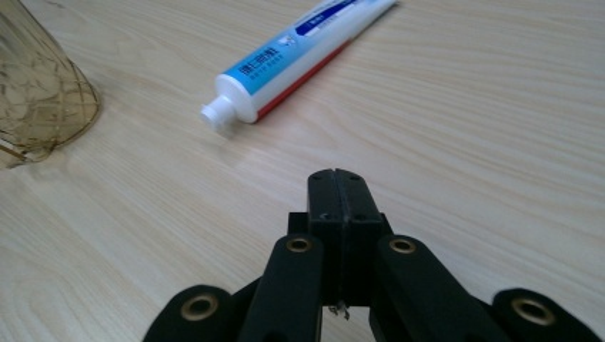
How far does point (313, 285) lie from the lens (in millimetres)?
58

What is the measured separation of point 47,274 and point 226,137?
13.0cm

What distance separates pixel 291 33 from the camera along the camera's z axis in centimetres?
22.3

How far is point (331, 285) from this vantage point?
0.259 feet

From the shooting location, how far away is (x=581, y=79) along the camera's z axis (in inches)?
8.06

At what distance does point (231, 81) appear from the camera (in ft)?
0.64

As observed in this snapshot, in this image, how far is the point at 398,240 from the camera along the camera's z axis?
0.239ft

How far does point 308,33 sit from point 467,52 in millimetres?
121

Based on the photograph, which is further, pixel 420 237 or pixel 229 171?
pixel 229 171

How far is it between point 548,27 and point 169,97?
0.984 ft

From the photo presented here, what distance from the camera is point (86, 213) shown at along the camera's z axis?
7.70 inches

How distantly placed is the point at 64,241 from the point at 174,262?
3.00 inches

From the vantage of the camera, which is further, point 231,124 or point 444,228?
point 231,124

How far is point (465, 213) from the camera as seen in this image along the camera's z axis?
0.16 meters

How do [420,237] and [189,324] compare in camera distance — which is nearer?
[189,324]

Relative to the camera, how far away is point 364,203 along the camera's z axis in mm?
85

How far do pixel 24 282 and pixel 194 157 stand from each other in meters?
0.12

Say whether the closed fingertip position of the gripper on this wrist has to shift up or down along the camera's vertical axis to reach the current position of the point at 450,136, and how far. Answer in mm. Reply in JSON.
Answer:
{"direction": "up", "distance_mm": 28}

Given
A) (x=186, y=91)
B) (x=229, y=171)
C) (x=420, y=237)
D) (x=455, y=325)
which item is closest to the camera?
(x=455, y=325)

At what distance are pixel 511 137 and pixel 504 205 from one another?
0.160 feet

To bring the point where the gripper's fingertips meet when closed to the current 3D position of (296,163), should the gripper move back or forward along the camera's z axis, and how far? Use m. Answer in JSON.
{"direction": "forward", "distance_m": 0.084}

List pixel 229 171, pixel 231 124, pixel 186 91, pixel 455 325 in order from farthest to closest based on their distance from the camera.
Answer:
pixel 186 91, pixel 231 124, pixel 229 171, pixel 455 325

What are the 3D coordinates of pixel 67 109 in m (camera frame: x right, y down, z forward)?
(-0.169, -0.045, 0.222)

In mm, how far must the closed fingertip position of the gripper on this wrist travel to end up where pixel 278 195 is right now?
76

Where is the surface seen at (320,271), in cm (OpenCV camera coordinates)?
(0.4, 2.0, 6.3)

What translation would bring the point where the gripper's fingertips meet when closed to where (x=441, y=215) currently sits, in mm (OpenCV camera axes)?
(66, 18, 53)

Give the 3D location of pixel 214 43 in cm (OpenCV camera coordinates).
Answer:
(-7.9, -11.6, 28.1)
